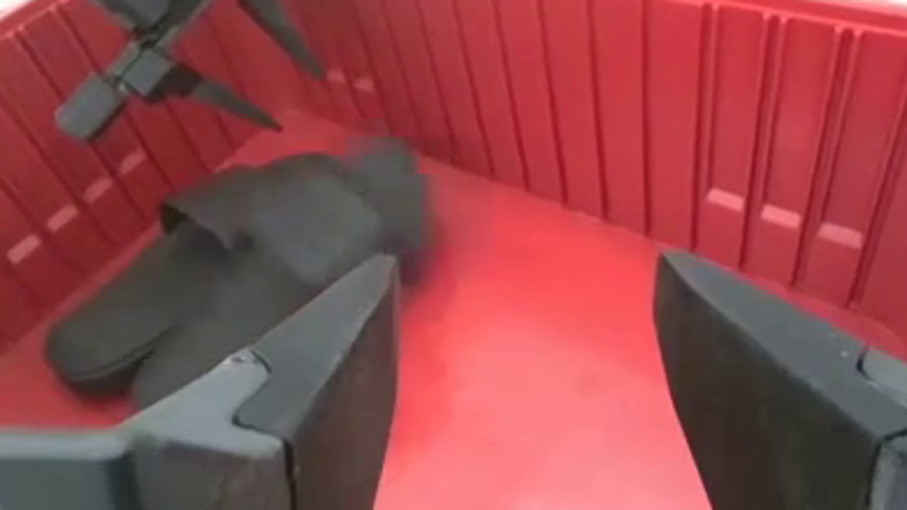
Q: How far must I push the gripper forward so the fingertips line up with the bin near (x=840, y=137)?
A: 0.260 m
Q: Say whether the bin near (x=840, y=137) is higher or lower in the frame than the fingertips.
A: higher
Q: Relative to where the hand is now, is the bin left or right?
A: right
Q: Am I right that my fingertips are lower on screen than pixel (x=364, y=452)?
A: no
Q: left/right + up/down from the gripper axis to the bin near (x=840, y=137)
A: right: 0.180 m and down: 0.070 m
